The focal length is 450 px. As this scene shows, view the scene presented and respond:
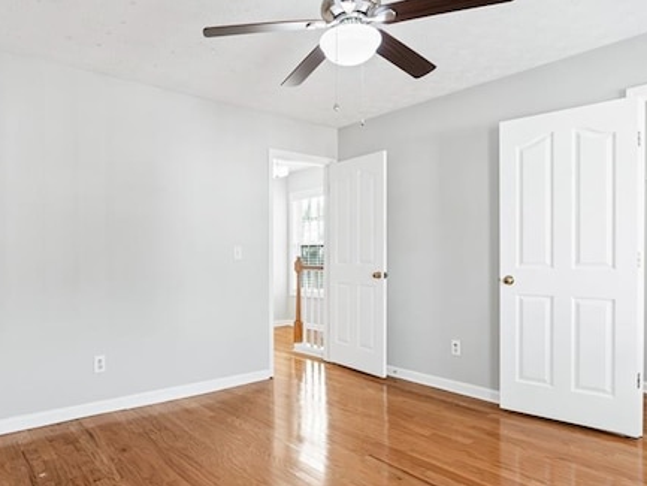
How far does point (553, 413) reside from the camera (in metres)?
3.23

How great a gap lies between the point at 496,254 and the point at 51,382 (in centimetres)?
343

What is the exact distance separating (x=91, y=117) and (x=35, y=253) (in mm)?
1056

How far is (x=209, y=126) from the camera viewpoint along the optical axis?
384 centimetres

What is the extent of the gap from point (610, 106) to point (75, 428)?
4037 mm

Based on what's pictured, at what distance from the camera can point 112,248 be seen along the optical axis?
125 inches

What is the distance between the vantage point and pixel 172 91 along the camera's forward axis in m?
3.60

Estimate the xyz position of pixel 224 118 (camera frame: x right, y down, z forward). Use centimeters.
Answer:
(-88, -108, 394)

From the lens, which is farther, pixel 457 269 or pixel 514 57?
pixel 457 269

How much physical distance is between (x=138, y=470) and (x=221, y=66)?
8.66ft

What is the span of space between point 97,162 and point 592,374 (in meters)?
3.68

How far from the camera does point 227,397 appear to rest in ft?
11.7

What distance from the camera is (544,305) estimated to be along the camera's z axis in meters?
3.33

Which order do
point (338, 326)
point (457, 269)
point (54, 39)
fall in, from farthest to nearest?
point (338, 326)
point (457, 269)
point (54, 39)

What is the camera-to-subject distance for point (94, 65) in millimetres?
3045

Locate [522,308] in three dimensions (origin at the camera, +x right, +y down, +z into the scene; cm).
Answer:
(141, 49, 342)

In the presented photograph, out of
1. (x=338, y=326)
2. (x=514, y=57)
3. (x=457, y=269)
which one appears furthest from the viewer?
(x=338, y=326)

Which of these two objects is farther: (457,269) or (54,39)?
(457,269)

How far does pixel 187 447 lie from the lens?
8.38 ft

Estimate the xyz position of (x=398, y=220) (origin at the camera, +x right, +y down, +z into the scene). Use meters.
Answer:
(0.68, -0.20, 4.40)

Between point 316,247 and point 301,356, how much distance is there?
7.30 ft

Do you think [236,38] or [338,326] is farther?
[338,326]

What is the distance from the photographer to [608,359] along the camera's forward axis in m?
3.08
